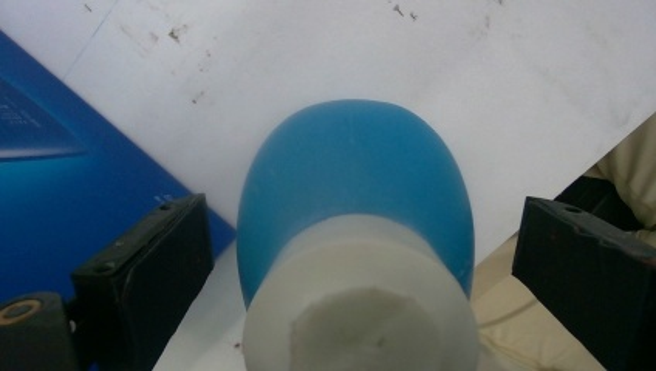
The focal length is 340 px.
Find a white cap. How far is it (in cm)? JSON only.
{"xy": [361, 308], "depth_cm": 3.5}
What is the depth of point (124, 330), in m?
0.06
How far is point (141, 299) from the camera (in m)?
0.07
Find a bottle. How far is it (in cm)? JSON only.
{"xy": [356, 226], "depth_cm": 4.7}
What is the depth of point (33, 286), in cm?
10.2
